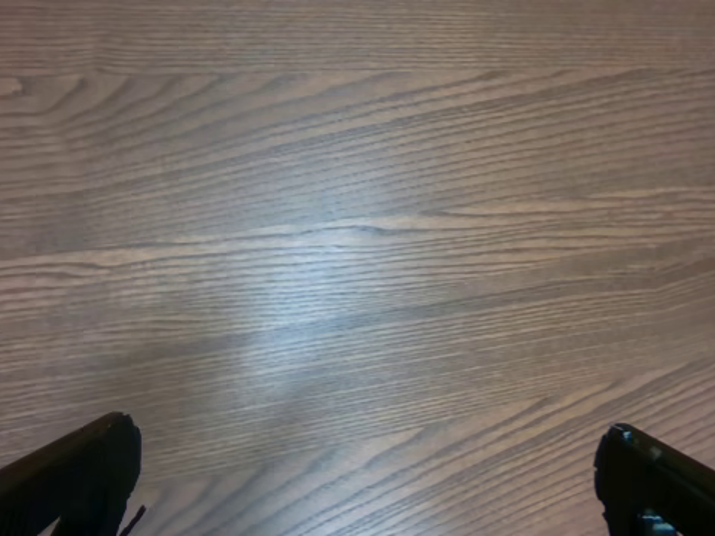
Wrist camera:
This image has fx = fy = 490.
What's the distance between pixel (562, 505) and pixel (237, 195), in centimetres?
About 35.0 centimetres apart.
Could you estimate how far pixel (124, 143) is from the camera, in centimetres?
Roughly 34.0 centimetres from the viewpoint.
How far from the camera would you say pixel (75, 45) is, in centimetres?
Close to 34.1 centimetres.
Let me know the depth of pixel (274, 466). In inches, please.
Its depth is about 13.2 inches.
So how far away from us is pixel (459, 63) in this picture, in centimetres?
I'd say 41.3 centimetres.
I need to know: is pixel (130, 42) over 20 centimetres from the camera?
yes
